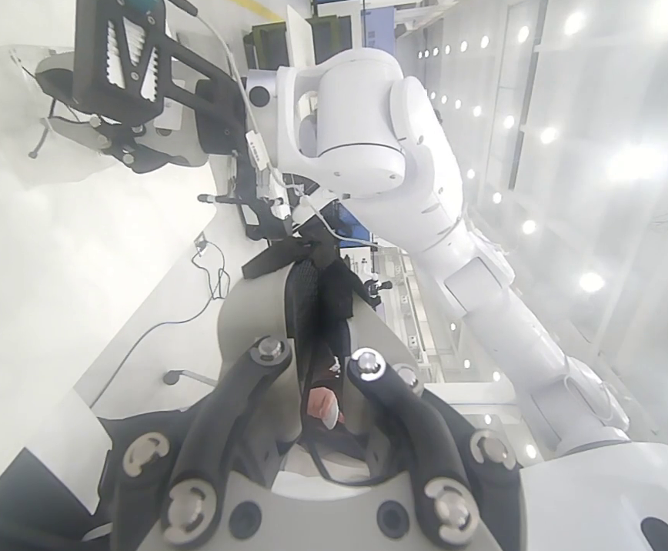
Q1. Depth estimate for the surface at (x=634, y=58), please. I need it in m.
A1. approximately 3.615 meters

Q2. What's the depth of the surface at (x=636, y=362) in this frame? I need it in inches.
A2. approximately 154.0 inches

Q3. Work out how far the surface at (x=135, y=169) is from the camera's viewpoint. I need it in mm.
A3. approximately 280 millimeters

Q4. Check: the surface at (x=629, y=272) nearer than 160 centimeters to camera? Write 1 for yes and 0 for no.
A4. 0

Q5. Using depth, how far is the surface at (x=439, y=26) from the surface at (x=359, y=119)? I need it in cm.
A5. approximately 725.9 centimeters

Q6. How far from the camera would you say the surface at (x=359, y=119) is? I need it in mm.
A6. approximately 263 millimeters

